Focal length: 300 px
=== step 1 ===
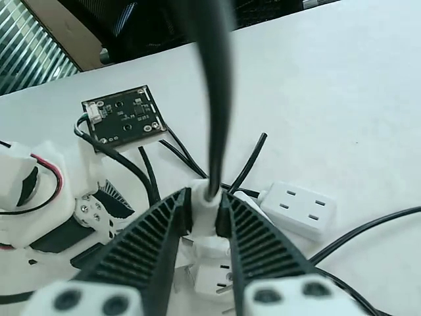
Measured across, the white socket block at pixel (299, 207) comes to 34 mm.
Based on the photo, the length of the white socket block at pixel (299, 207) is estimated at 57 mm.
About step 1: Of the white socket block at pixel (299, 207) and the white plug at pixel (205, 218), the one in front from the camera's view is the white plug.
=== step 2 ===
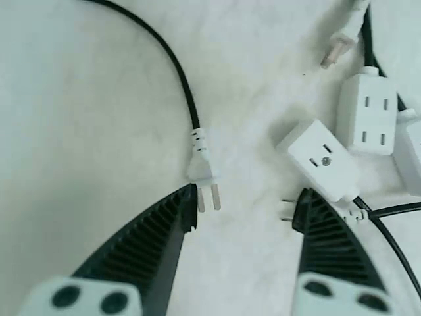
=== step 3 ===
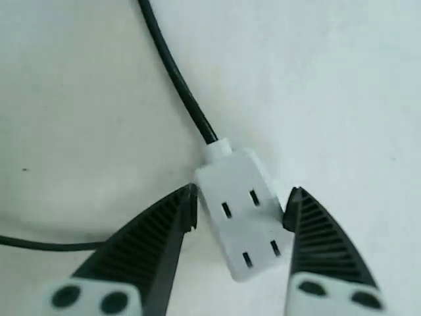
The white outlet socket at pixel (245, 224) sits 124 mm from the camera.
